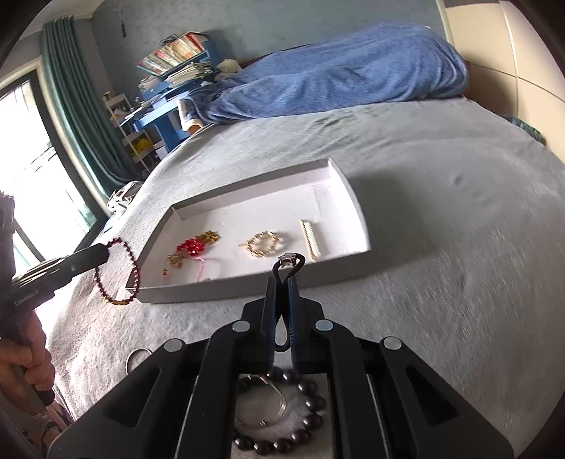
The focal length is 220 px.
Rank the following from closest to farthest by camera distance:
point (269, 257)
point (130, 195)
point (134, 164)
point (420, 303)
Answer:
point (420, 303) < point (269, 257) < point (130, 195) < point (134, 164)

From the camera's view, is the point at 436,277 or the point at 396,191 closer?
the point at 436,277

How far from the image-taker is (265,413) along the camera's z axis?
0.406ft

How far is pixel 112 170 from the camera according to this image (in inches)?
58.71

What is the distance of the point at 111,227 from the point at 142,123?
2.922 ft

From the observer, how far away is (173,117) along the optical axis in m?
1.698

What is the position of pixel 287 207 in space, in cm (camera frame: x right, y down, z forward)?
(1.0, -3.5, 30.5)

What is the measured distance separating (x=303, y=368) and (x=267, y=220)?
0.242 m

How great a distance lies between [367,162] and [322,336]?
0.343 meters

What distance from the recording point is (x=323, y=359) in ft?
0.218

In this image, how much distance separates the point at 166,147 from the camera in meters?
1.683

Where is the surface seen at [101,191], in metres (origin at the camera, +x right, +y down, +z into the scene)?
(-1.629, -0.371, 1.461)

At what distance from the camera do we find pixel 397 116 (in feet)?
1.638

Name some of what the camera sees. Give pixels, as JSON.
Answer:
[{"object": "big dark bead bracelet", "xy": [283, 441]}, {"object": "silver bangle", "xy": [263, 406]}]

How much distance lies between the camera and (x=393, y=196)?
26.2 cm

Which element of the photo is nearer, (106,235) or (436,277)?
(436,277)

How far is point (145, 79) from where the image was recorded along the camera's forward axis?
1255mm

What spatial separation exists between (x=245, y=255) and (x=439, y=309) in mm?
217
